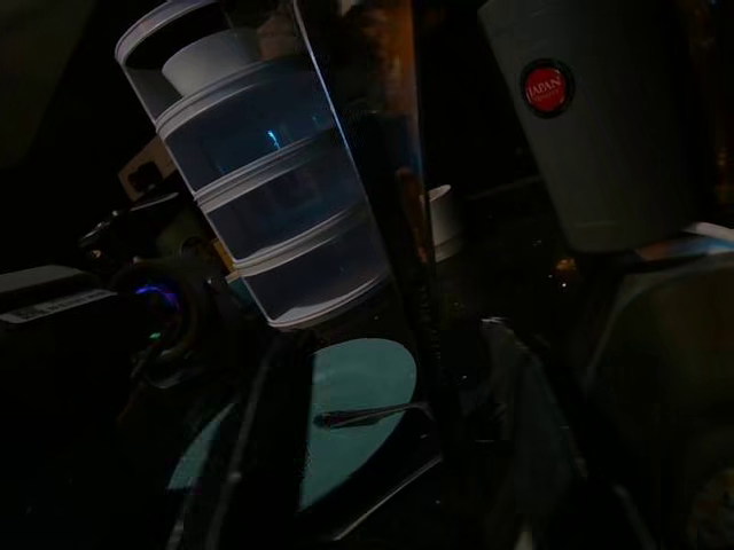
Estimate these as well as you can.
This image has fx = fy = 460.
To grasp the white bowl at x=223, y=52, what opening width is needed, in millimeters? Tell me briefly.
It's about 50 mm across.

What's the physical length of the white bowl at x=223, y=52, in millimeters? Tell me briefly.
It comes to about 122 mm.

Tell me the distance between the camera and the white bowl at x=223, y=52. Report lengths in millimeters. Tell me briefly.
Somewhere near 537 mm.

